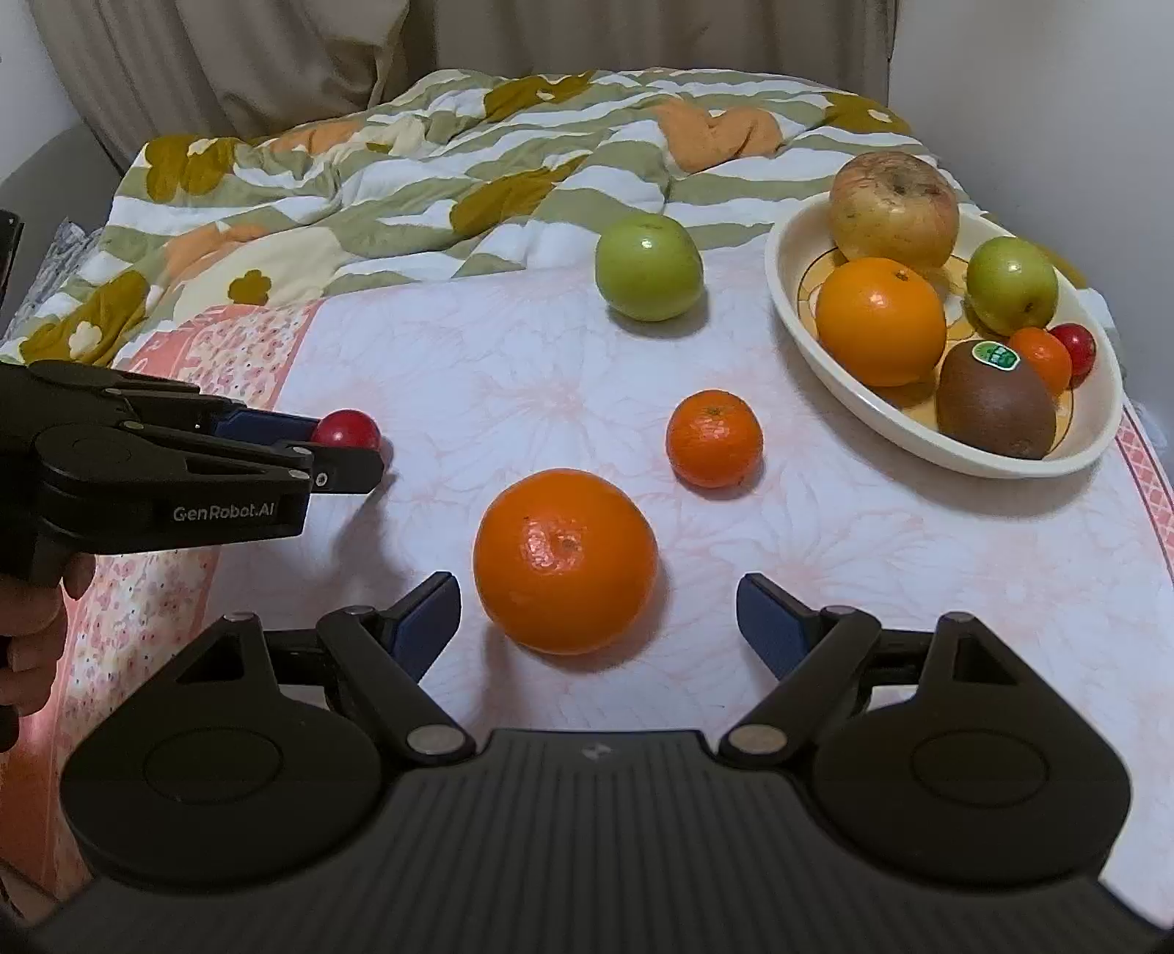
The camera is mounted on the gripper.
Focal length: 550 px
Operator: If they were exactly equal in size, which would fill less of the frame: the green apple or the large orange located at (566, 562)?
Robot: the green apple
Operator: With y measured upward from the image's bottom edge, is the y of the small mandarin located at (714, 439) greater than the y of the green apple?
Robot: no
